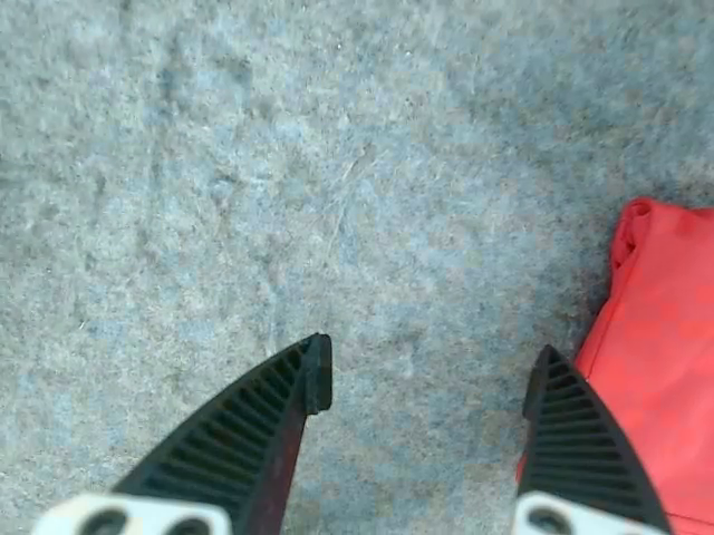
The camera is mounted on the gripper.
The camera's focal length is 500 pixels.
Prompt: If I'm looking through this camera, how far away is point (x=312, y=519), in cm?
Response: 27.2

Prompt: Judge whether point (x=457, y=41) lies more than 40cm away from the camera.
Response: No

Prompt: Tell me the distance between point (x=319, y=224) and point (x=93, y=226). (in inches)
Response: 3.8

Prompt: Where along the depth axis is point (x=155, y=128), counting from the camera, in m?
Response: 0.201

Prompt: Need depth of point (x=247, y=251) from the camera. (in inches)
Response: 8.7

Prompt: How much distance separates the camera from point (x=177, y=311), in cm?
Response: 22.9

